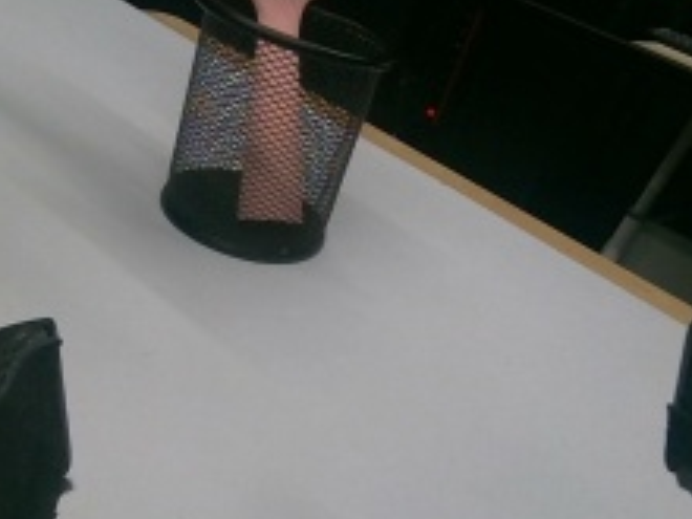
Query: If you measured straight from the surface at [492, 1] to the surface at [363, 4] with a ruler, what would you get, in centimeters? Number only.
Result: 54.7
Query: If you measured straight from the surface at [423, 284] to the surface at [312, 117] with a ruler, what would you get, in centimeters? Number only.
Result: 10.9
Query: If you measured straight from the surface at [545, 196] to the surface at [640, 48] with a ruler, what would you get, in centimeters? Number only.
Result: 73.8
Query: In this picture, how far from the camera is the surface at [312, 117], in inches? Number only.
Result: 11.2
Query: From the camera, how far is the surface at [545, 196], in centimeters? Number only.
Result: 180.2
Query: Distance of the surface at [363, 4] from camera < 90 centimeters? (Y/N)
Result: N.
